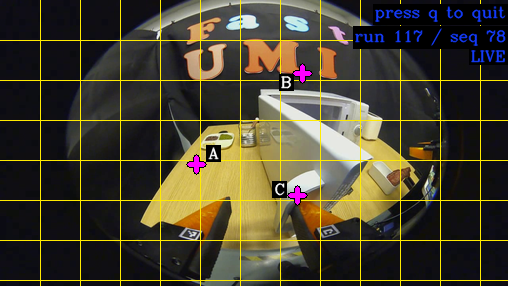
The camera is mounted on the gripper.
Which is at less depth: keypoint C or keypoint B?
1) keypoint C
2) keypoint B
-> 1
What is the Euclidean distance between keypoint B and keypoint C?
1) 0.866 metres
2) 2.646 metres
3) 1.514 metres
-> 1
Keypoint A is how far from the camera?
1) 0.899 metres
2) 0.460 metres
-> 2
